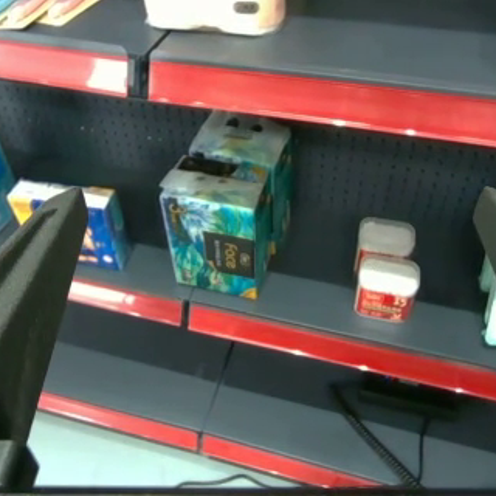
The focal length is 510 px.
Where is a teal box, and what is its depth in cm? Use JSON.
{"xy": [213, 191], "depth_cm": 66.2}
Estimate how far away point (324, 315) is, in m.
0.741
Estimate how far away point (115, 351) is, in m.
1.067
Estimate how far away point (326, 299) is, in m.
0.764
